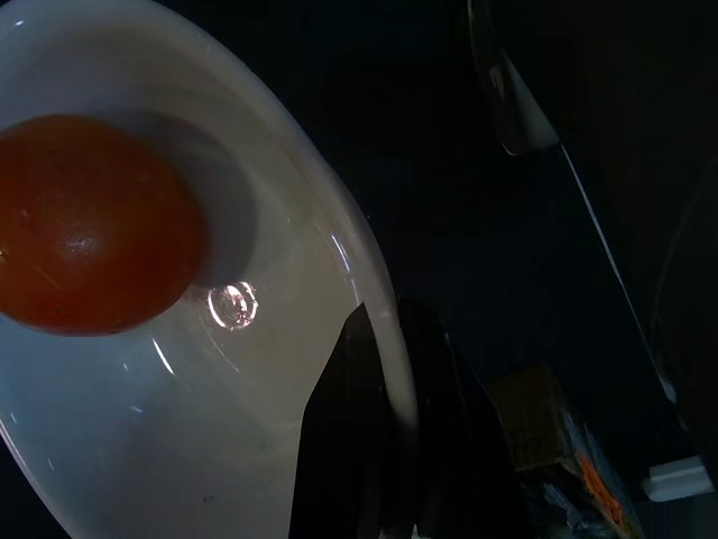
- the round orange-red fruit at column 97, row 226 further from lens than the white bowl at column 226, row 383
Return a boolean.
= False
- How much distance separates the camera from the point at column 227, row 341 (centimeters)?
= 14.8
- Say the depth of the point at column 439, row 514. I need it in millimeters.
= 65
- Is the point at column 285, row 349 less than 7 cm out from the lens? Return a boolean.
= False
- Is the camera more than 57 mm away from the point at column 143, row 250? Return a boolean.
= True
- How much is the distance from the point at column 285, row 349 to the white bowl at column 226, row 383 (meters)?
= 0.033
